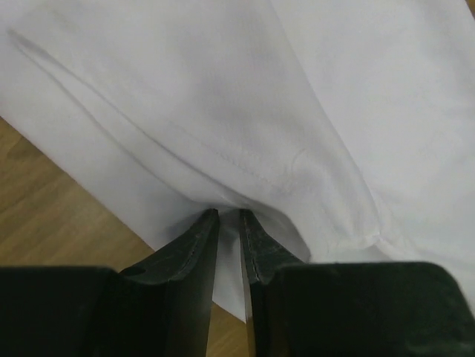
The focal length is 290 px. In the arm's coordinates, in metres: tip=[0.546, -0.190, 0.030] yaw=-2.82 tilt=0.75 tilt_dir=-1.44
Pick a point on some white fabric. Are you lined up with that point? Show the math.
White fabric: pixel (179, 108)
Going straight down, the gripper lands at: (228, 214)
Error right in the image ≈ -0.023 m
Error up in the image ≈ 0.052 m
Image right, in the arm's axes = (cos(yaw), sin(yaw)) = (cos(-2.82), sin(-2.82)) = (-0.949, -0.316)
Image up, in the arm's axes = (-sin(yaw), cos(yaw)) = (0.316, -0.949)
Move = error right × image right + error up × image up = -0.023 × (-0.949, -0.316) + 0.052 × (0.316, -0.949) = (0.038, -0.042) m
Target = tip + move = (0.546, -0.190) + (0.038, -0.042) = (0.584, -0.232) m
Length of the move = √(0.038² + (-0.042)²) = 0.057 m
Lined up (within 0.02 m)? 0.057 ≥ 0.02, so no
